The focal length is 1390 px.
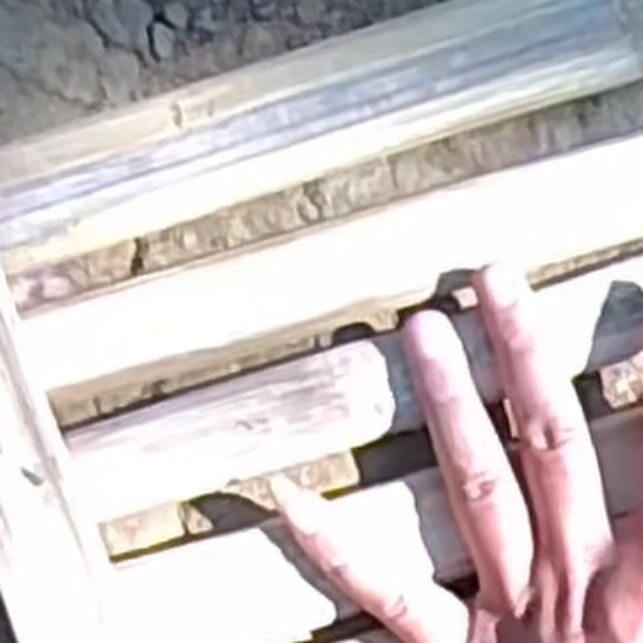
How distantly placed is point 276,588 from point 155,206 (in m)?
0.124

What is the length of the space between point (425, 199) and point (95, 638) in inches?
6.52

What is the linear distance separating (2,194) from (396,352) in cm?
12.9

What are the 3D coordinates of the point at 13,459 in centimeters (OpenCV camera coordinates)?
(-8.9, 4.0, 40.5)

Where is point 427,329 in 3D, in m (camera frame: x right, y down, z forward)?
(0.031, 0.002, 0.411)

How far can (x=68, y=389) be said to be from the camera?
1.359ft

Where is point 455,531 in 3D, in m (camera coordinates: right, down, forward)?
(0.040, 0.062, 0.410)

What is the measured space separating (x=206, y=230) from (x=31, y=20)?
0.285 feet

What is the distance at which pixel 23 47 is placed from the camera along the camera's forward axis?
44.3 centimetres

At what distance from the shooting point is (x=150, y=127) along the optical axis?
428 mm

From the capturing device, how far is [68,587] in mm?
401

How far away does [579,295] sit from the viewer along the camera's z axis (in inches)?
16.54

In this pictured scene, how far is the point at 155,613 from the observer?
0.412 m

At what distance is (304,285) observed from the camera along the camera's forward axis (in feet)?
1.407

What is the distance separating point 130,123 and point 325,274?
0.075m

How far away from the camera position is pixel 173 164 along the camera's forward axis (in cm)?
42.9

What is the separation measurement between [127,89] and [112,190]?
0.038 metres

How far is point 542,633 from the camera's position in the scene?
0.382 meters
